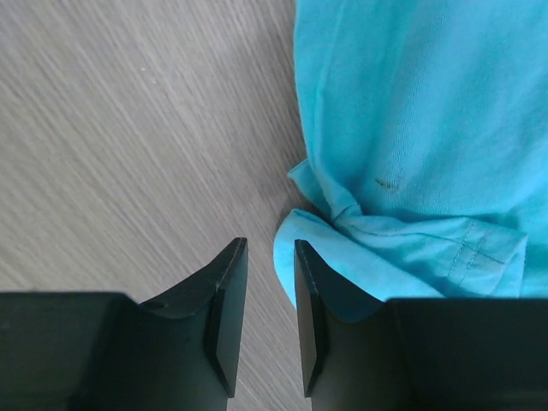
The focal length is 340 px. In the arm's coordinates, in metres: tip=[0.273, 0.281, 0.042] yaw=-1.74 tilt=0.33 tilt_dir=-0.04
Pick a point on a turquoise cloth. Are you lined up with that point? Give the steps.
Turquoise cloth: pixel (423, 93)
Going straight down, the gripper lands at: (272, 214)
Error right in the image ≈ 0.056 m
Error up in the image ≈ 0.064 m
Image right, in the arm's axes = (cos(yaw), sin(yaw)) = (cos(-1.74), sin(-1.74)) = (-0.168, -0.986)
Image up, in the arm's axes = (-sin(yaw), cos(yaw)) = (0.986, -0.168)
Move = error right × image right + error up × image up = 0.056 × (-0.168, -0.986) + 0.064 × (0.986, -0.168) = (0.054, -0.066) m
Goal = tip + move = (0.273, 0.281) + (0.054, -0.066) = (0.327, 0.215) m
Length of the move = √(0.054² + (-0.066)²) = 0.085 m
Lined up (within 0.02 m)? 0.085 ≥ 0.02, so no
